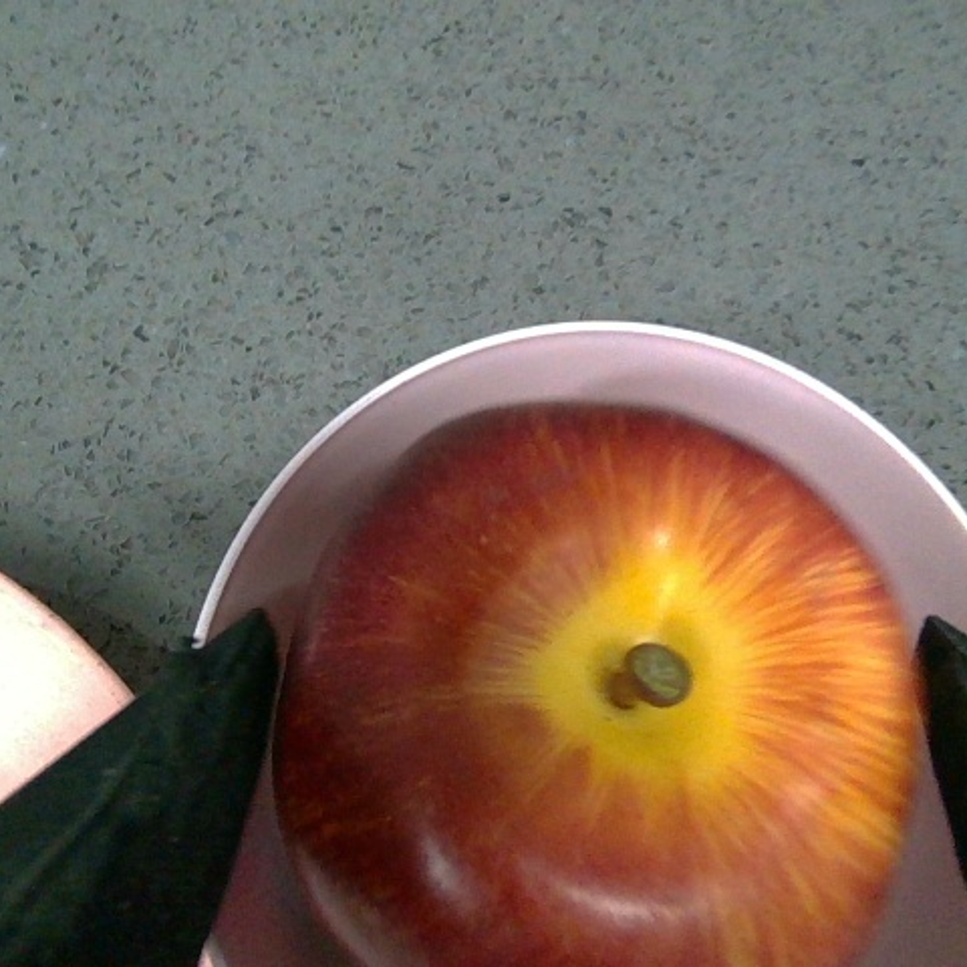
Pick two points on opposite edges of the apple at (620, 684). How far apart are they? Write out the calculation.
Actual size ≈ 6.9 cm
Edges: (283, 684), (917, 684)
Size in pixels = 917 - 283 = 634 px
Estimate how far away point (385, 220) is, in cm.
18.5
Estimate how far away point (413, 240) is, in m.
0.183
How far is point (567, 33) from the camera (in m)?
0.211
